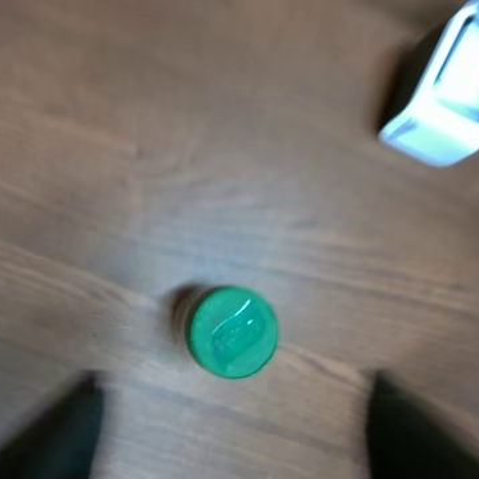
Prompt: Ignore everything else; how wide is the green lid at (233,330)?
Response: ~0.065 metres.

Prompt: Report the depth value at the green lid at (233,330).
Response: ~0.305 metres.

